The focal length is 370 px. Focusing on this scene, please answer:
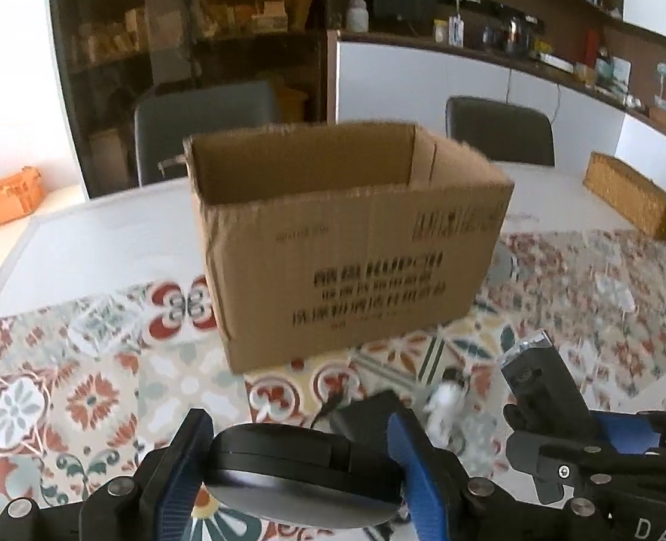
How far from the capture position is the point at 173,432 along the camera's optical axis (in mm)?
237

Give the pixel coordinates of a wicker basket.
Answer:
[633,203]

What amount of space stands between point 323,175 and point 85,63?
1.060 metres

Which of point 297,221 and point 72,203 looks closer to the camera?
point 297,221

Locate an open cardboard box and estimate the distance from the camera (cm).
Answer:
(346,251), 24.0 cm

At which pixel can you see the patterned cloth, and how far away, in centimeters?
[65, 394], 25.0 centimeters

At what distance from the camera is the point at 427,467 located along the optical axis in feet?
0.263

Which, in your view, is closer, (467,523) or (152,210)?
(467,523)

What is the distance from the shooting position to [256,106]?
0.883 m

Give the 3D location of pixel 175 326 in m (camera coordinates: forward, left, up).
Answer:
(0.325, 0.150, -0.051)

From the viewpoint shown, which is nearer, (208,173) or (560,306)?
(208,173)

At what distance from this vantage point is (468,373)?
0.980 ft

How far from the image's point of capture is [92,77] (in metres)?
0.872

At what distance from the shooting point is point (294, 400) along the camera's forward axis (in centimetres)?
27.0

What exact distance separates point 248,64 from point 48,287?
3.257 ft

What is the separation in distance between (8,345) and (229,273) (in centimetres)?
31.2

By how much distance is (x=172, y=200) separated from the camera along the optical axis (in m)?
0.539

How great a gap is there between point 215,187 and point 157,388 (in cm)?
18.8

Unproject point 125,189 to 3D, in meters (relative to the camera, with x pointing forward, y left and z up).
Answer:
(1.137, 0.722, 0.312)

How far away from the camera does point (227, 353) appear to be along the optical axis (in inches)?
10.41
